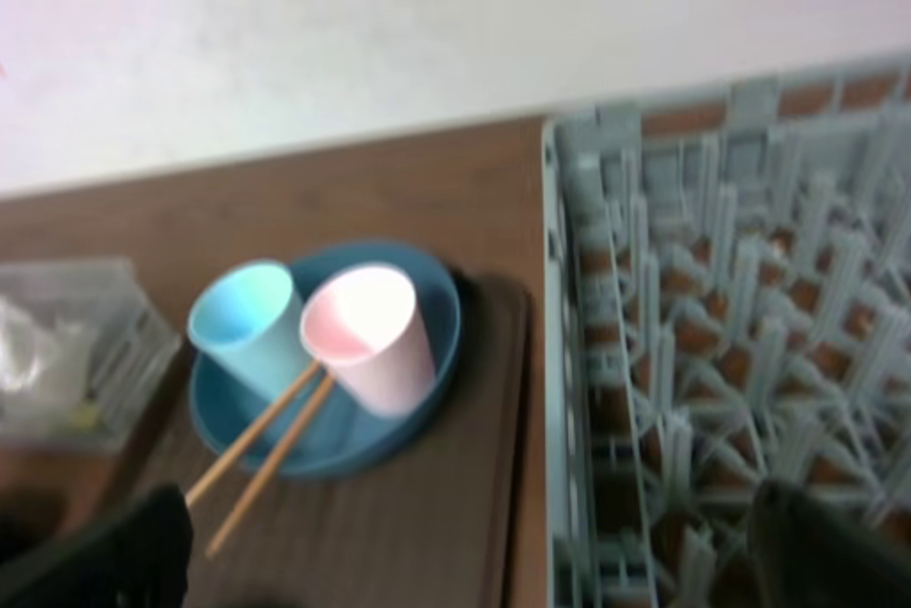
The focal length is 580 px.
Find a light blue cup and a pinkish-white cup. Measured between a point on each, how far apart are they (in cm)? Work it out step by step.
Light blue cup: at (245, 296), depth ≈ 41.5 cm
Pinkish-white cup: at (361, 322), depth ≈ 39.6 cm
Difference across the image ≈ 8.9 cm
Depth difference = 41.5 - 39.6 = 1.9 cm
Distance = sqrt(difference across the image^2 + depth difference^2) = sqrt(8.9^2 + 1.9^2) = 9.1 cm
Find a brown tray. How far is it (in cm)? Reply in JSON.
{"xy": [361, 557], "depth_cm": 34.8}
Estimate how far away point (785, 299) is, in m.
0.38
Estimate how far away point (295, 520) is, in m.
0.38
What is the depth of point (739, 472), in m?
0.31
